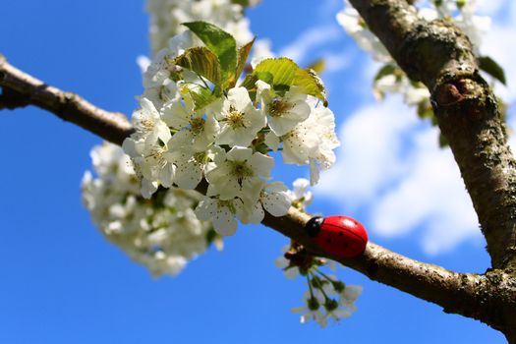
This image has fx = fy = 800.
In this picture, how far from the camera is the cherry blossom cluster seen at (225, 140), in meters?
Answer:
In this image, the depth of the cherry blossom cluster seen at (225, 140) is roughly 0.357 m.
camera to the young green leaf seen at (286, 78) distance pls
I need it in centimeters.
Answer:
The young green leaf seen at (286, 78) has a depth from the camera of 36.3 cm.
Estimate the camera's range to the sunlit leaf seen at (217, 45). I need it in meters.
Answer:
The sunlit leaf seen at (217, 45) is at a depth of 0.378 m.
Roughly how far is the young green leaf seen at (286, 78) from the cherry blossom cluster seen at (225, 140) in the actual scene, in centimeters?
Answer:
The young green leaf seen at (286, 78) and the cherry blossom cluster seen at (225, 140) are 4.0 cm apart.
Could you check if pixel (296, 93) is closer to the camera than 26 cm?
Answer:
No
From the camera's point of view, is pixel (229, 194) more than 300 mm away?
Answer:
Yes
